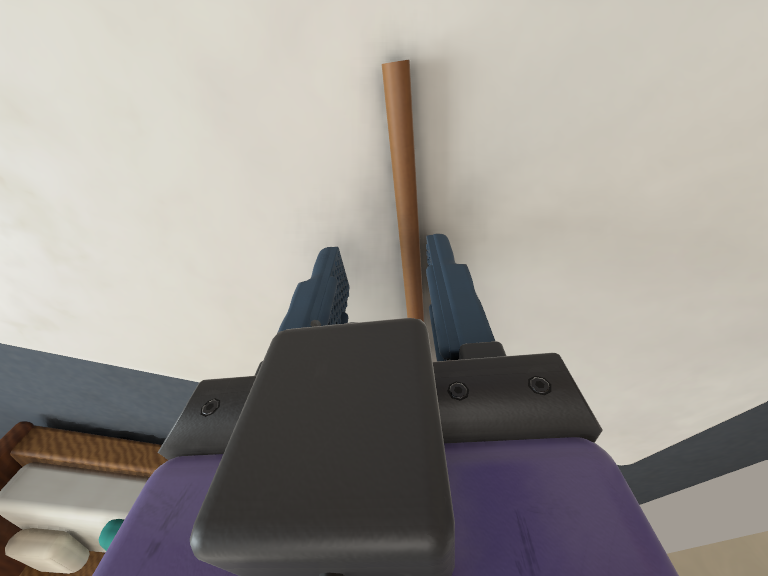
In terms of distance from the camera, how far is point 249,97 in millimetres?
138

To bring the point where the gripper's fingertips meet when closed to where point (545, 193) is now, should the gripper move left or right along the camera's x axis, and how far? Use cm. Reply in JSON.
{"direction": "right", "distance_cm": 9.0}

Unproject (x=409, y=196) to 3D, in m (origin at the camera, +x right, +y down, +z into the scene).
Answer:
(0.013, -0.048, 0.153)

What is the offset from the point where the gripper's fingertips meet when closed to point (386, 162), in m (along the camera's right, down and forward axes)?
(0.000, -0.053, -0.003)

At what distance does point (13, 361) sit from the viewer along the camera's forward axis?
1.493 meters

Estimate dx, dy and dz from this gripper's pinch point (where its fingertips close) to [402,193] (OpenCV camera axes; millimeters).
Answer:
(9, -36, -5)

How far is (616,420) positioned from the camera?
0.314 m

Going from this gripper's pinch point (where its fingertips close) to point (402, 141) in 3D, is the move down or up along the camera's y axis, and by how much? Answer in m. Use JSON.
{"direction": "up", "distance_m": 0.056}

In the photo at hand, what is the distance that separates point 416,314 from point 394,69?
13.9 centimetres

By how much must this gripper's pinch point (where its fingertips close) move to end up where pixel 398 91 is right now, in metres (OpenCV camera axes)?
(0.005, -0.071, -0.032)

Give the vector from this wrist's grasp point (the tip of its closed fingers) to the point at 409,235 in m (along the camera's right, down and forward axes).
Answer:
(0.014, -0.017, 0.009)

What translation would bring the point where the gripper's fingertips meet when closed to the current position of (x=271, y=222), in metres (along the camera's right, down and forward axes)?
(-0.069, -0.026, 0.020)

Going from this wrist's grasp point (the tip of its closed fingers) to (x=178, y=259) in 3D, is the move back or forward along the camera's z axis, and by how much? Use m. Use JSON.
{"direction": "forward", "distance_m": 0.037}

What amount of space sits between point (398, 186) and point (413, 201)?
1.2 centimetres

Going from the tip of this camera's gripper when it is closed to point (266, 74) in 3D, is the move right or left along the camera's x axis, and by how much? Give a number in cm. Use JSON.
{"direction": "left", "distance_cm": 5.4}

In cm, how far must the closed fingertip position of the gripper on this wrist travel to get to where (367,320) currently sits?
8.1

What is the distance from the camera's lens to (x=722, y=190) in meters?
0.161

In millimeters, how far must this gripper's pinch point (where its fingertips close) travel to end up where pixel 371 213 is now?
35

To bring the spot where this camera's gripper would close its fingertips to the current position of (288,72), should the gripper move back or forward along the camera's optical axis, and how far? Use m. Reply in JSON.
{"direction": "back", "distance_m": 0.026}
